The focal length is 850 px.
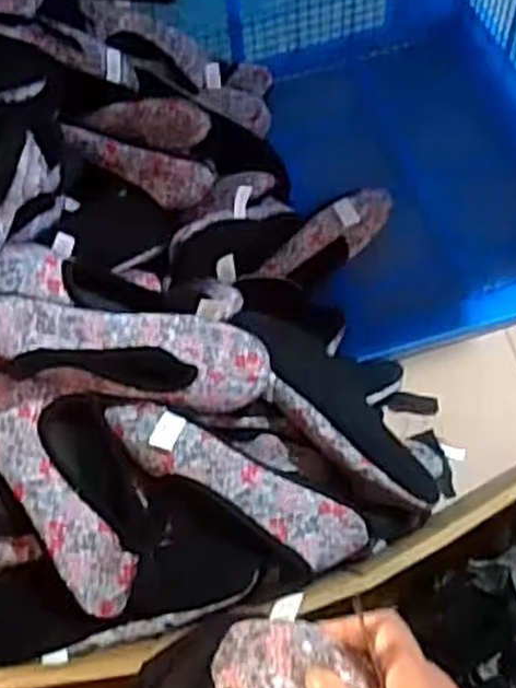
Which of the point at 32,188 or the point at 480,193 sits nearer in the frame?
the point at 32,188

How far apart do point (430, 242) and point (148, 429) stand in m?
0.60

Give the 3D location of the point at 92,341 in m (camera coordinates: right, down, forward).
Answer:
(-0.137, -0.001, 0.703)

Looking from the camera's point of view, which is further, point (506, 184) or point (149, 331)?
point (506, 184)

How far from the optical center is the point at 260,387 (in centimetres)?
77.9

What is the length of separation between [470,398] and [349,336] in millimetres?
172

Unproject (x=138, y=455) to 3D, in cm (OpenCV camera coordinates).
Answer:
(-10.3, 9.7, 72.9)

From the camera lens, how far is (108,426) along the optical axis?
743 millimetres

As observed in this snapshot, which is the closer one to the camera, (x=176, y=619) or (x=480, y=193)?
(x=176, y=619)

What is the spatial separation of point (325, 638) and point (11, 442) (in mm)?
356

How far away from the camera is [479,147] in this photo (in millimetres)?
1231

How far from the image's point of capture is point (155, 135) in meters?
1.02

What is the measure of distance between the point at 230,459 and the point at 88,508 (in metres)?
0.13

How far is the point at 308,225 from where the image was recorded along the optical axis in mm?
1057

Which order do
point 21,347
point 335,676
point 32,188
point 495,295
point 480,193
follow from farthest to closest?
point 480,193, point 495,295, point 32,188, point 21,347, point 335,676

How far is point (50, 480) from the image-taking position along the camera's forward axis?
0.69m

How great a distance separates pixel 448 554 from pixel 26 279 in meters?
0.48

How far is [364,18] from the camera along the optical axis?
1.30m

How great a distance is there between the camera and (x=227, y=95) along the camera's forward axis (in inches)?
46.38

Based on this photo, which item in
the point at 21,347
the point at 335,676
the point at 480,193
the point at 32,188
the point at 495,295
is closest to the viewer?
the point at 335,676

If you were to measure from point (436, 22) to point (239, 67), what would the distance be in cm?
30.5

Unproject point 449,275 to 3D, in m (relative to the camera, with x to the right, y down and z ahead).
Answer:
(0.253, -0.089, 1.130)

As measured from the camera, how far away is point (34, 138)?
761mm
